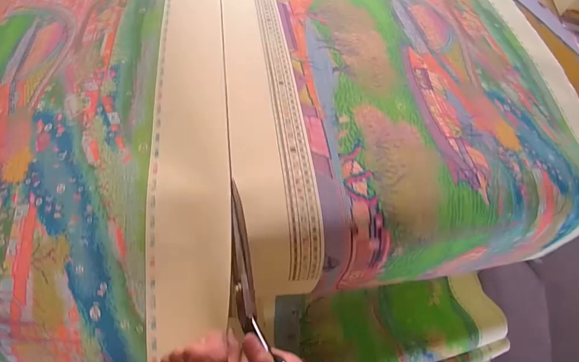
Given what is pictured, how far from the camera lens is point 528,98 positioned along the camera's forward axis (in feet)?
1.905

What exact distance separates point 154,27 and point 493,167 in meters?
0.571

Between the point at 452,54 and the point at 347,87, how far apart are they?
0.834 feet

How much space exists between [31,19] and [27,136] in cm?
34.5

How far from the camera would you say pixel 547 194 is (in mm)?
474

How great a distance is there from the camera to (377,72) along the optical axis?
550 mm

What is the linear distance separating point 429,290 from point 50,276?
96.7 cm

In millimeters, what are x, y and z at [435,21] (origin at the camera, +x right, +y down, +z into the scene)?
(306, -319, 652)

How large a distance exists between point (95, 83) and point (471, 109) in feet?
1.946

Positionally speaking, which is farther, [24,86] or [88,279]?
[24,86]

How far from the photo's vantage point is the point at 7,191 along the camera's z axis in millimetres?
388

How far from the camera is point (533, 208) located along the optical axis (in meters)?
0.469

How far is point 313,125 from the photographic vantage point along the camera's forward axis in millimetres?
481

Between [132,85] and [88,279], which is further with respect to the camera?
[132,85]

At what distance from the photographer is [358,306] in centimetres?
92.3

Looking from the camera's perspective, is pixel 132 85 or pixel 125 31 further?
pixel 125 31

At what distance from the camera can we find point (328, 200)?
425mm

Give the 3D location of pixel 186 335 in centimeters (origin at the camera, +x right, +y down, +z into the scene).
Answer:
(-10.4, 16.2, 34.6)

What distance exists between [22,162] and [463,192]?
0.605 metres

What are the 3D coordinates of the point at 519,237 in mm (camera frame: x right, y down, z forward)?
(359, 82, 479)

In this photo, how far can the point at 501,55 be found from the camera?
2.078ft
